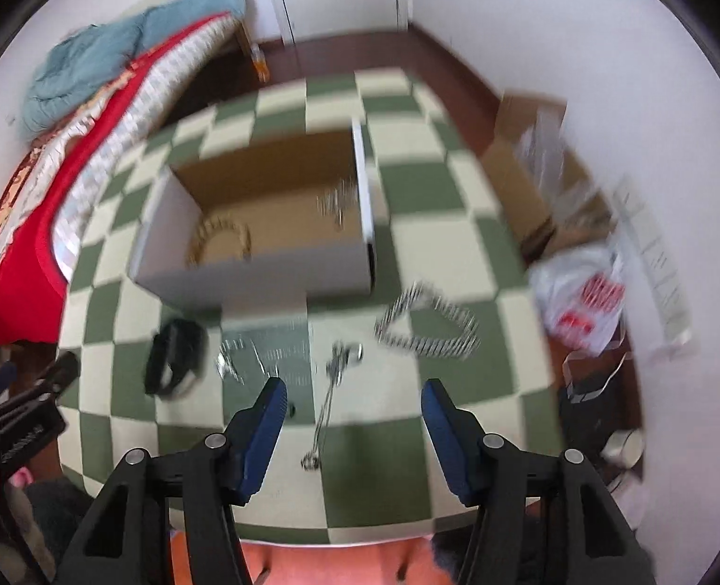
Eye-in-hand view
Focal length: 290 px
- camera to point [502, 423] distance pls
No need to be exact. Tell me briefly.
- It's 7 inches away.
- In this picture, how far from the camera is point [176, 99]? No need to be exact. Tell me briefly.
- About 26 inches from the camera.
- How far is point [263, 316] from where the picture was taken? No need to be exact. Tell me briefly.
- Somewhere near 9 inches.
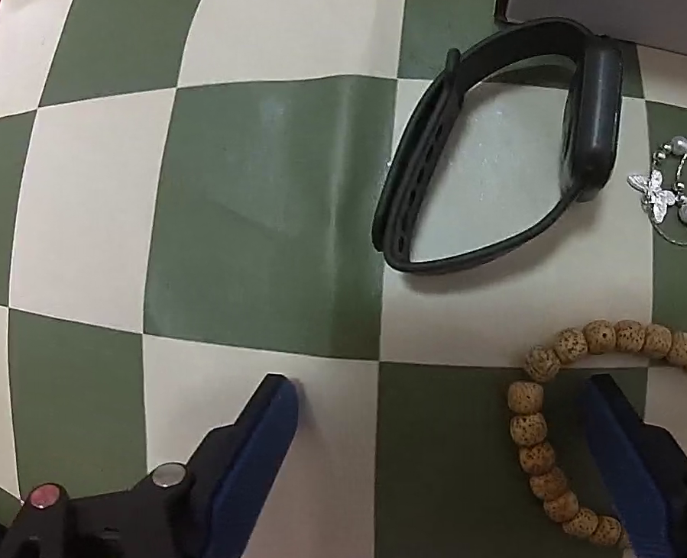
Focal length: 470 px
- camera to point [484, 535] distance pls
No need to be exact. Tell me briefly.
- It's 5 inches away.
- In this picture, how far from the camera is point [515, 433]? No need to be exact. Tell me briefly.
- About 4 inches from the camera.
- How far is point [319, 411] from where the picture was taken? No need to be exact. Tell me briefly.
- Somewhere near 5 inches.
